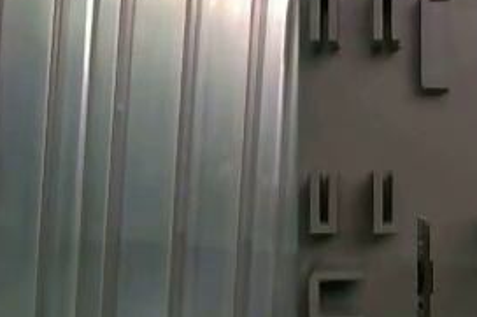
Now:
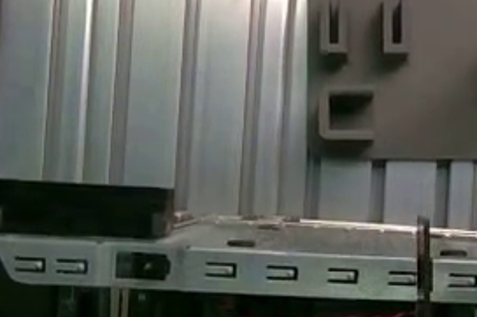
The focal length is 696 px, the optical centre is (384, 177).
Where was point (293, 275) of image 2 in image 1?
out of view
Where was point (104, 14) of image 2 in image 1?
[94, 184]
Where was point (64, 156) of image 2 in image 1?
out of view
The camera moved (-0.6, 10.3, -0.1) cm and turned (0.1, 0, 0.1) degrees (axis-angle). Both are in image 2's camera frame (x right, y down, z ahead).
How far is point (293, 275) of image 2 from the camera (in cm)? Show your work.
Same point in image 1: out of view, so can't triangulate
Depth by eye ~ 25.1 cm
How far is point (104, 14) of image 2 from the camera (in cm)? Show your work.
Same point in image 1: (94, 184)
Lens distortion: small
Corrected for the turn = (94, 184) rotated by (-0.1, 0, -0.1) degrees = (94, 186)
Parallax in y = 186 - 14 = 172 px
Pixels from centre = 186 - 177 = 9 px
Depth = (focal length * move down - pixels from centre * move ahead) / parallax = (696 * 10.3 - 9 * (-0.1)) / 172 = (7168.8 - (-0.9)) / 172 = 7169.7 / 172 = 41.7 cm
